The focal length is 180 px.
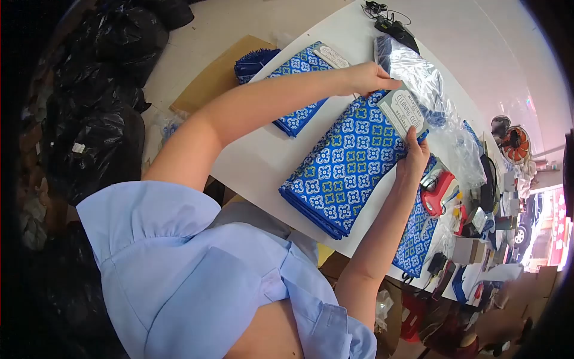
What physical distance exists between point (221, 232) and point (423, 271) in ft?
2.097

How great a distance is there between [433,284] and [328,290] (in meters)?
0.529

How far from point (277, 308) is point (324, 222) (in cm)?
19.2

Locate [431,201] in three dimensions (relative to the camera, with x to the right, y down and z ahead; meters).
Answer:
(0.361, 0.071, 0.387)

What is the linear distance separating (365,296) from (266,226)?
0.299 meters

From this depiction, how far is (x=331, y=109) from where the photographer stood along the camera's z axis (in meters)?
0.440

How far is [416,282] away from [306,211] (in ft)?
1.629

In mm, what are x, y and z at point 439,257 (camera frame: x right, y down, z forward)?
(486, 278, 429)

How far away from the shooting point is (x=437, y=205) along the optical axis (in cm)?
38.4

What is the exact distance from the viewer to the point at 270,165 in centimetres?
40.5

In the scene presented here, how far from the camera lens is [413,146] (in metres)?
0.297

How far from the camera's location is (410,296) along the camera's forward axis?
108.4cm

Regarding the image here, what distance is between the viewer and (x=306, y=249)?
0.502 m

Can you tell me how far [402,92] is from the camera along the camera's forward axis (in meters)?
0.270

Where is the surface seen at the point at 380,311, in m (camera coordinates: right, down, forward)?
(0.437, 0.696, 0.667)

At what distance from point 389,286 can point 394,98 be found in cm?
99.7

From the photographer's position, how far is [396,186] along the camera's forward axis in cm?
31.5

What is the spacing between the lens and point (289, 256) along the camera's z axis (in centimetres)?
27.0
